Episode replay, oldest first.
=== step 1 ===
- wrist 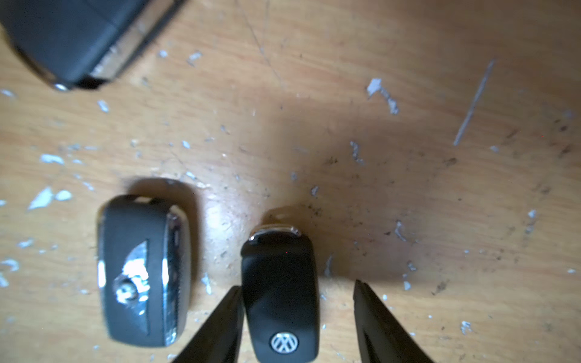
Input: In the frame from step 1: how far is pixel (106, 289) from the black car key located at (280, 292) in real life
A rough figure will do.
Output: about 7 cm
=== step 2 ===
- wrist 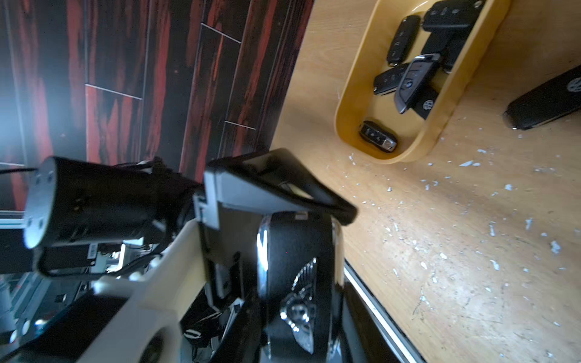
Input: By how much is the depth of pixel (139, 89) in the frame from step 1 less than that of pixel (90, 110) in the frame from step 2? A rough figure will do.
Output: 45 cm
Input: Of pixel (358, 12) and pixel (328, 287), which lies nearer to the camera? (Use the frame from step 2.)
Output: pixel (328, 287)
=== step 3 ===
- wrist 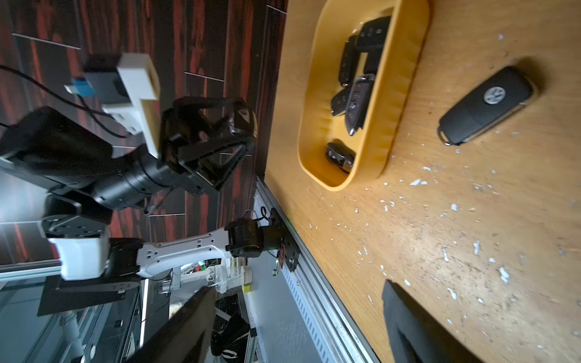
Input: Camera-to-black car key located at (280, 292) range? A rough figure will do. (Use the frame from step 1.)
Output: about 9 cm
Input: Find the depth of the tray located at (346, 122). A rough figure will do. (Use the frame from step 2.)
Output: about 37 cm
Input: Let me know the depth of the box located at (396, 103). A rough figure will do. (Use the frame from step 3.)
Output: about 24 cm
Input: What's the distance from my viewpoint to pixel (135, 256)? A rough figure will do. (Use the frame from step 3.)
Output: about 42 cm
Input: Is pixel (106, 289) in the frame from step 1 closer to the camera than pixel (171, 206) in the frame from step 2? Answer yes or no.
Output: yes
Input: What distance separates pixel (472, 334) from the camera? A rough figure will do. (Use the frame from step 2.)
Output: about 23 cm
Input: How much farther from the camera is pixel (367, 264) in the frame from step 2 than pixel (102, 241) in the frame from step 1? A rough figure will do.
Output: 28 cm
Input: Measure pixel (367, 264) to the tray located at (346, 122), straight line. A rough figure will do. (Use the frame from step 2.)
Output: about 24 cm
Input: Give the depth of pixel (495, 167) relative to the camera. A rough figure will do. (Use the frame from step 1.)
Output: about 9 cm
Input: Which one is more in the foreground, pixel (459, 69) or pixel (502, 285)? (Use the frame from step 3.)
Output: pixel (502, 285)
